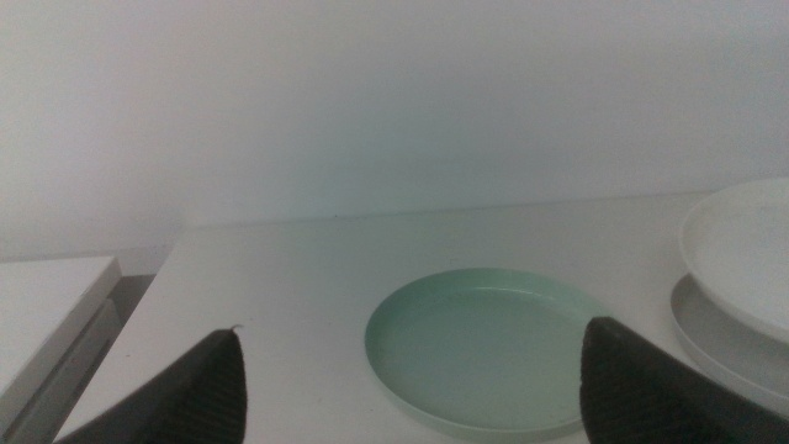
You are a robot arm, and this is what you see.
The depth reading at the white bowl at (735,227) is 0.464 metres.
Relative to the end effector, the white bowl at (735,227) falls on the right.
